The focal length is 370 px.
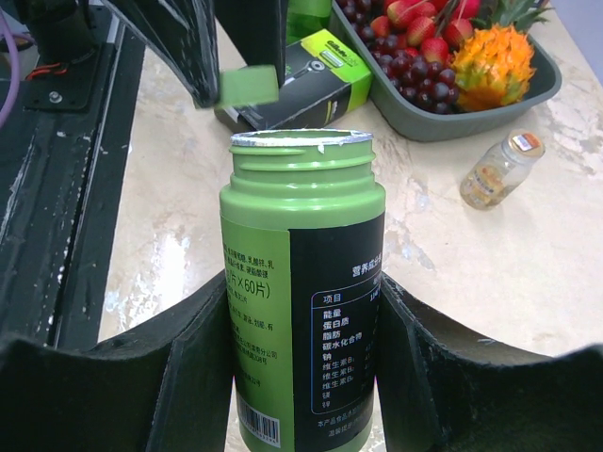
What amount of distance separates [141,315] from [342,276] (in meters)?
0.308

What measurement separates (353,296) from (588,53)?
755mm

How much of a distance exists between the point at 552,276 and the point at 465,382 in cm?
43.8

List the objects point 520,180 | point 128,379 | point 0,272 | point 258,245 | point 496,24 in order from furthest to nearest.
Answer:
1. point 496,24
2. point 520,180
3. point 0,272
4. point 258,245
5. point 128,379

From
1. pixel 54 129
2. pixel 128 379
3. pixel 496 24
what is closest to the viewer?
pixel 128 379

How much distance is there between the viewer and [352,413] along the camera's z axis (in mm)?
113

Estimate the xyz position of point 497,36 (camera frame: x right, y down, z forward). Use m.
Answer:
(0.229, -0.237, 0.444)

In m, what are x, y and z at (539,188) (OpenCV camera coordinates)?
(0.297, -0.055, 0.473)

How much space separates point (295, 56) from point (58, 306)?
379mm

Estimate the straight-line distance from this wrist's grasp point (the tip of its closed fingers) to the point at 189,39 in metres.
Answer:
0.122

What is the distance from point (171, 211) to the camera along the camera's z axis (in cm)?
40.1

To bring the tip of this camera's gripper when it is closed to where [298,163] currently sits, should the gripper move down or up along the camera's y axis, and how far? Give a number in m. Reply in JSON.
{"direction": "up", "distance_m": 0.034}

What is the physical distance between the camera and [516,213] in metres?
0.451

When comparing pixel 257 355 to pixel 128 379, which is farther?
pixel 257 355

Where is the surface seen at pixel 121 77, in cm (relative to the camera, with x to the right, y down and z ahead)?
(-24.7, -20.2, 48.2)

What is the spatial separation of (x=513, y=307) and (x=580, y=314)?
7.8cm

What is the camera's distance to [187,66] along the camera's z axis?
179mm

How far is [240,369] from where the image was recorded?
0.379 feet

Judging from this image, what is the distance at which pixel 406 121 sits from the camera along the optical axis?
0.448 metres

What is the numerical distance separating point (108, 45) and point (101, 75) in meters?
0.059

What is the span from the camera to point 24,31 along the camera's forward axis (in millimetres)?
478

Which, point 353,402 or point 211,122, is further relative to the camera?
point 211,122

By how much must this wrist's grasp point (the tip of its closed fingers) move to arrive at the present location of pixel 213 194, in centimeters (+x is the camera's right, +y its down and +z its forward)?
(-10.6, -6.0, 26.7)

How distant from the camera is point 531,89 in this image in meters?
0.502

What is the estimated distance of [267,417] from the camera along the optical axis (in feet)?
0.365

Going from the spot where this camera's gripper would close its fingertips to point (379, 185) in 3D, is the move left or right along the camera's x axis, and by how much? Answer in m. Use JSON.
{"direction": "right", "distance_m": 0.022}

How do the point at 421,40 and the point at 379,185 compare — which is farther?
the point at 421,40
